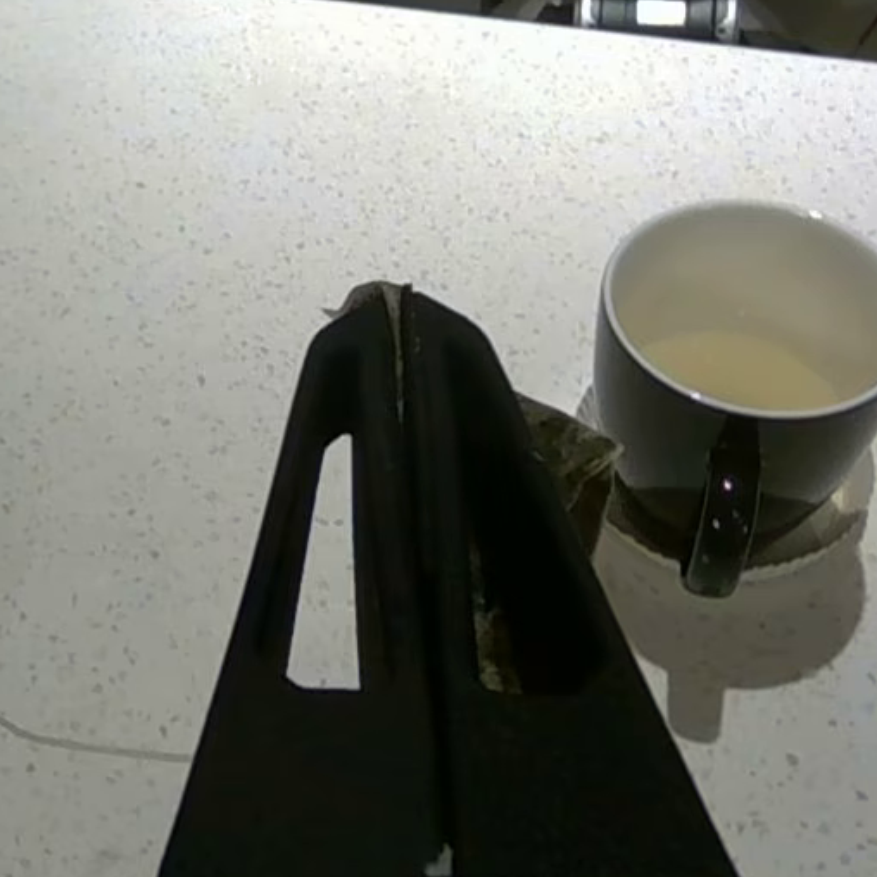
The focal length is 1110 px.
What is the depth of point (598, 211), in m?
0.494
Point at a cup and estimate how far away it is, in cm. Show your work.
Pixel: (758, 327)
Edge pixels: (618, 244), (841, 480)
Size in the image = √((841 − 618)² + (480 − 244)²) = 325 px
True size ≈ 9.5 cm
Distance from the camera = focal length × true size / size in the image = 1110 × 9.5 / 325 = 32.4 cm
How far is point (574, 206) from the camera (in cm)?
49.8
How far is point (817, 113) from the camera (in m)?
0.520
